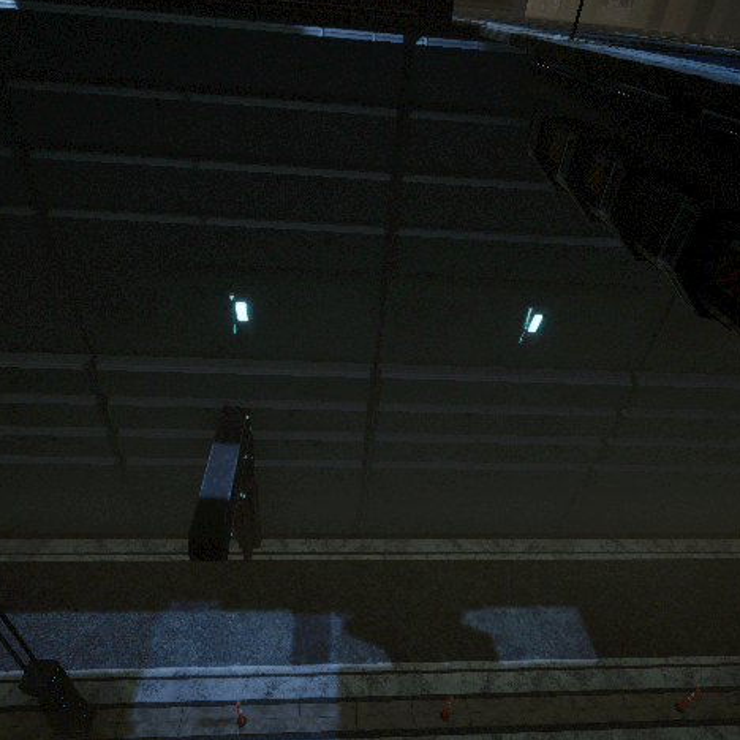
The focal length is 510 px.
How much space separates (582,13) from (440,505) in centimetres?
2727

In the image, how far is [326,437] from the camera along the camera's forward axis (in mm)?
12068

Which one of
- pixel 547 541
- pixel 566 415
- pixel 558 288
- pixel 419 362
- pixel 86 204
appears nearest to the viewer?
pixel 86 204

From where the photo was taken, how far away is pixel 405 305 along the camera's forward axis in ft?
33.9

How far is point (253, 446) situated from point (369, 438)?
2.85 m

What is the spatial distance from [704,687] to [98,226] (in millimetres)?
16511

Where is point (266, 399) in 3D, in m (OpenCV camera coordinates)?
(-2.30, 0.67, 11.22)

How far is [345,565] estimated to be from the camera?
13712 millimetres

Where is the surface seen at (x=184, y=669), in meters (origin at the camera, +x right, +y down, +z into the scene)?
(-4.25, 6.87, 11.17)

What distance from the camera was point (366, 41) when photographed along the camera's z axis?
24.8 ft

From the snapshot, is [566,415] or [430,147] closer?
[430,147]

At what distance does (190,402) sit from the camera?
11233mm

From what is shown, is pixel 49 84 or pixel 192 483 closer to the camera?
pixel 49 84

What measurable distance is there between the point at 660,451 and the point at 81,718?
47.6 ft

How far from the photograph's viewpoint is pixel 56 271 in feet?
31.0

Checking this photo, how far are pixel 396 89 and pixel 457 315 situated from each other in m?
4.30

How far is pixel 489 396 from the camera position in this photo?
1155 cm

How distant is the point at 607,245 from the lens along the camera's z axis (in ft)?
31.5

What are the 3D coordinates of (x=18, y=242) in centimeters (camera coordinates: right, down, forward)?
(-612, -219, 891)

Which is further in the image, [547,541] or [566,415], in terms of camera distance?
[547,541]

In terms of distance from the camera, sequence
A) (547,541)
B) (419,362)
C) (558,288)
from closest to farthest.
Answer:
(558,288)
(419,362)
(547,541)

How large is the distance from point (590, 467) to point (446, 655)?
614 centimetres

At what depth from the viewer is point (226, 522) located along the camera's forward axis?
8887mm
